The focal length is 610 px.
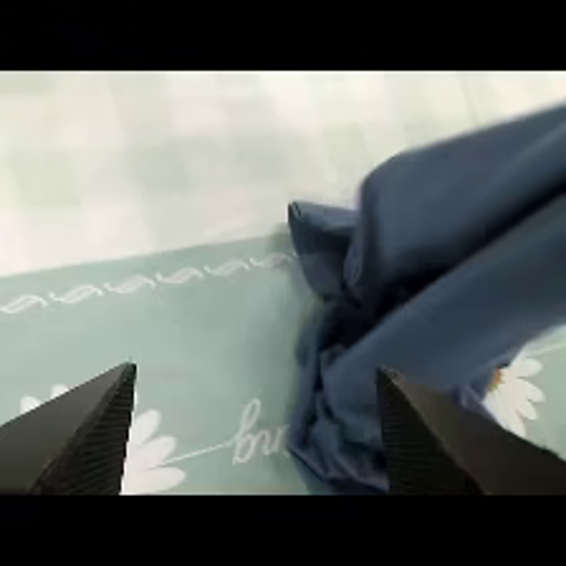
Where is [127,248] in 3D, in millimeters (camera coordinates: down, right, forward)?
(-29, -90, 403)

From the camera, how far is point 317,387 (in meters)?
0.426

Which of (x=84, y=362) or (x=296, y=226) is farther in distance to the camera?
(x=296, y=226)

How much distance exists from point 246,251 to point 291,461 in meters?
0.149

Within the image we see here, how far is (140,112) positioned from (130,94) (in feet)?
0.047

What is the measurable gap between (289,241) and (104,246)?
133mm

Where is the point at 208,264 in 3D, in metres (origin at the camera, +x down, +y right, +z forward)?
(-0.020, -0.038, 0.421)

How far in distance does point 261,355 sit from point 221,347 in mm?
29

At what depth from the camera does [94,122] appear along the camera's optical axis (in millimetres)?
414

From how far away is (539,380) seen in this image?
0.502 meters

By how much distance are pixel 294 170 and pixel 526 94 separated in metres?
0.273

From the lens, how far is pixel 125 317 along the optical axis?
39.1 cm

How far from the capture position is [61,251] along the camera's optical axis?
38.7 centimetres

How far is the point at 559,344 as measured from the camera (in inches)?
20.45

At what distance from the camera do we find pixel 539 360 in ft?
1.665

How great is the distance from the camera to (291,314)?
17.11 inches

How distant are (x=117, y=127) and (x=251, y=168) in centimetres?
10.0

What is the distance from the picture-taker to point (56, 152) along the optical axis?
1.313 feet

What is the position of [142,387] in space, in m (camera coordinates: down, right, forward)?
(0.060, -0.077, 0.385)
